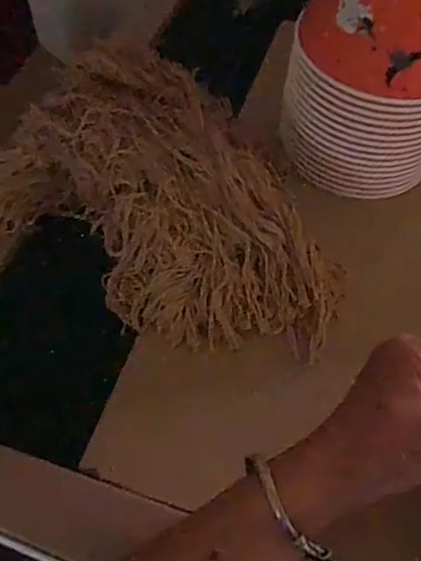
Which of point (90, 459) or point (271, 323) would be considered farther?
point (271, 323)

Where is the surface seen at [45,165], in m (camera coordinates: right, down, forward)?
(-0.154, -0.107, 0.531)

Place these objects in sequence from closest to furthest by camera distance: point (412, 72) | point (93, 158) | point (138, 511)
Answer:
point (138, 511) → point (412, 72) → point (93, 158)

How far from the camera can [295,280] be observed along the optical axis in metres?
0.474

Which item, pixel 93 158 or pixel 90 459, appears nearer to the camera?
pixel 90 459

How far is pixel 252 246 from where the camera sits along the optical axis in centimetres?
47.2

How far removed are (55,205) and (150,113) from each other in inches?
4.86

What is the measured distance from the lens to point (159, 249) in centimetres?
46.4

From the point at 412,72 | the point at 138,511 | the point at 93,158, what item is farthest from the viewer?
the point at 93,158

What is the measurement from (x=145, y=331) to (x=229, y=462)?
0.122 meters

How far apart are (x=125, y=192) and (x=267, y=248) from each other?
0.418 ft

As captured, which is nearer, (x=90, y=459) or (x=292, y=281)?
(x=90, y=459)

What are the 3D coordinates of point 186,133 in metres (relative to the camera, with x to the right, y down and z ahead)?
(-0.022, -0.132, 0.508)

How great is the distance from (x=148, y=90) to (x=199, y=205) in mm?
159

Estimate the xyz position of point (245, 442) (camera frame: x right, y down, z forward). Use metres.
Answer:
(0.027, 0.125, 0.432)

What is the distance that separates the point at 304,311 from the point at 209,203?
0.397ft

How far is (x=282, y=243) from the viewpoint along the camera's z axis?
1.565 feet

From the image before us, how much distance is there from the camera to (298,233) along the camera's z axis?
0.485 meters

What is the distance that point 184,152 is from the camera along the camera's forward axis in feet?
1.626

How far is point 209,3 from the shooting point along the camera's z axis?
74.5 centimetres

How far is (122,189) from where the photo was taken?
47.2 centimetres

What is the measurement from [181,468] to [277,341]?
12.5cm

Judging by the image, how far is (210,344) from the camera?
0.458 metres
